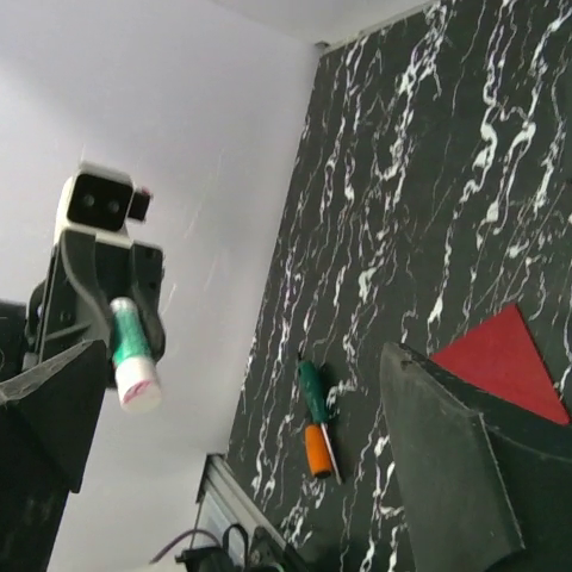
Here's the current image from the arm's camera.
Which is closer to the hand's fingertips, the dark red paper envelope or the glue stick? Format: JSON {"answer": "glue stick"}
